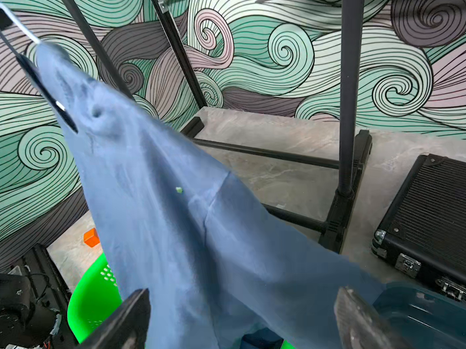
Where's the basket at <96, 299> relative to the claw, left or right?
left

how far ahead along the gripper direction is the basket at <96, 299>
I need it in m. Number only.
0.203

